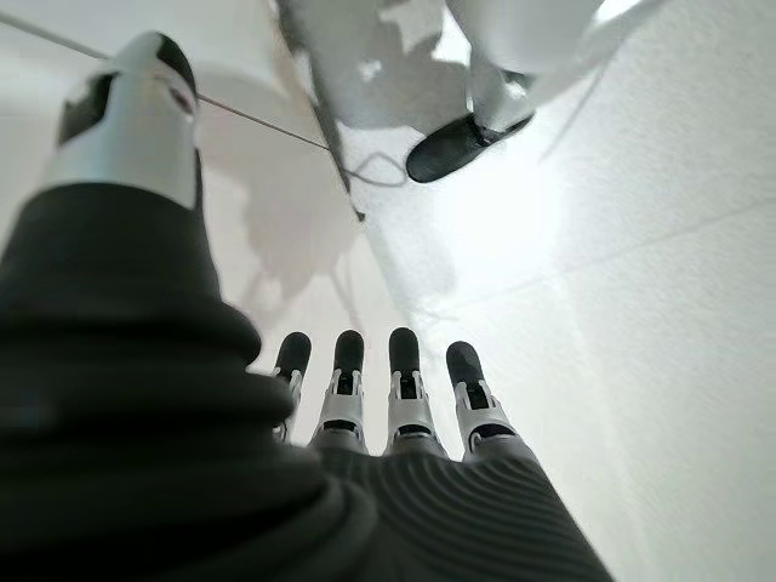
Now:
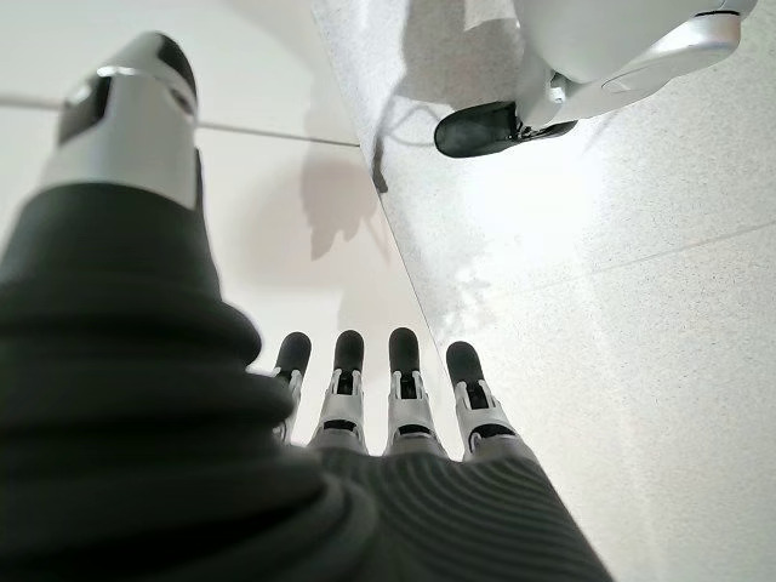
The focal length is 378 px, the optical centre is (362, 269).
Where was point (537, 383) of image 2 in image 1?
[519, 385]
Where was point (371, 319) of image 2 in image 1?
[345, 315]
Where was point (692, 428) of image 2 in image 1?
[674, 424]
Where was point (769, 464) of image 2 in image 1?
[752, 457]
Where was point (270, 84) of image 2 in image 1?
[229, 66]
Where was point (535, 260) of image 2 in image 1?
[509, 259]
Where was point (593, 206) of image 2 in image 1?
[562, 205]
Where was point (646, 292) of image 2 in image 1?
[619, 288]
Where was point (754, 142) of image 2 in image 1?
[710, 137]
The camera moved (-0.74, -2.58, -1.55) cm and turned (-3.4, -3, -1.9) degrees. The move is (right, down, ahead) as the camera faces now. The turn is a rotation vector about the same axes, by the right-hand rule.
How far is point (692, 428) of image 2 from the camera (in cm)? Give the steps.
Same point in image 1: (674, 424)
Lens distortion: too large to triangulate
Depth by eye ≈ 59.3 cm
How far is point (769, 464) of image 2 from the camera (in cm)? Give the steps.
Same point in image 1: (752, 457)
Lens distortion: too large to triangulate
Depth by eye ≈ 58.9 cm
